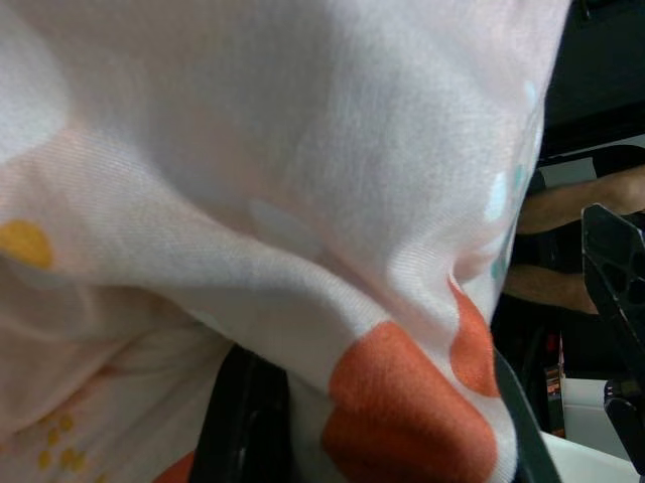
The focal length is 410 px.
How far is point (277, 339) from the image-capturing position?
61 mm

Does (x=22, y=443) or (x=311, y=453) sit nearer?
(x=311, y=453)

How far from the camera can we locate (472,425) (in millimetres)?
54

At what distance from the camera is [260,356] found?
65mm

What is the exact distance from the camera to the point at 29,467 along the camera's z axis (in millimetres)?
91

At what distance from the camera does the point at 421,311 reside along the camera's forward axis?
60mm

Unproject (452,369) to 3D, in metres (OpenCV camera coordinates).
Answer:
(0.019, 0.019, 0.062)

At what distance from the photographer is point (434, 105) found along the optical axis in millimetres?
55

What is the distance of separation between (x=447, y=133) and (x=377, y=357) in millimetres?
32

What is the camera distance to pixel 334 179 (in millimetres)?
56

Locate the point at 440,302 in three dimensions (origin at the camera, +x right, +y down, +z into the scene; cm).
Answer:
(1.7, 0.9, 6.1)

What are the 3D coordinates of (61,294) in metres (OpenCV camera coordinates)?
(-0.044, 0.009, 0.070)

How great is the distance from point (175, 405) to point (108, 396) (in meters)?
0.018

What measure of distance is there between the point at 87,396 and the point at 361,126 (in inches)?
3.44

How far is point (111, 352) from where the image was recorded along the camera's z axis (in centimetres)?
8.7

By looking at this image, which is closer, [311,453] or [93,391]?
[311,453]

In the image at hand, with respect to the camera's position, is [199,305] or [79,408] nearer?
[199,305]

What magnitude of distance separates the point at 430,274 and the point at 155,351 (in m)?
0.060

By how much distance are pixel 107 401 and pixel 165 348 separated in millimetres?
24

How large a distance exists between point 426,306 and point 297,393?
24mm

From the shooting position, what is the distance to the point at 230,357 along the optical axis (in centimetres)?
6.7
